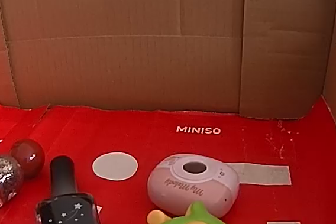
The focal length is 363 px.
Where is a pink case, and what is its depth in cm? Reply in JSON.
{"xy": [194, 184], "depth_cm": 19.6}
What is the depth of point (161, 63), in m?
0.28
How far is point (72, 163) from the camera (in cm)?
21.9
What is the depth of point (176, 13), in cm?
26.0
